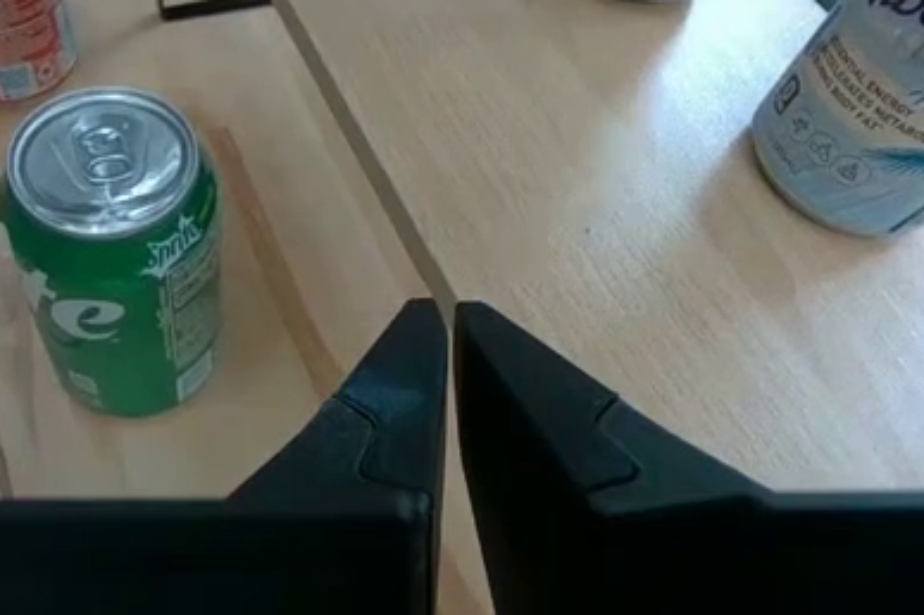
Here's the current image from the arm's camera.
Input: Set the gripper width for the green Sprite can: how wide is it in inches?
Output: 2.3 in
